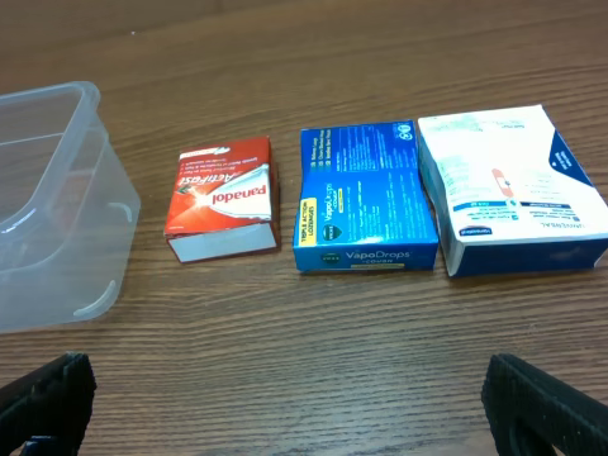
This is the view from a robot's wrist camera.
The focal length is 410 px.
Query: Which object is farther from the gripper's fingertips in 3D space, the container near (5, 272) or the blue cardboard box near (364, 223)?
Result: container
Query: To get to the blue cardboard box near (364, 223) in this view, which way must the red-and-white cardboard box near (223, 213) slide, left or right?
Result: right
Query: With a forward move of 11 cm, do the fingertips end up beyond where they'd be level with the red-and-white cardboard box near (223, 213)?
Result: no
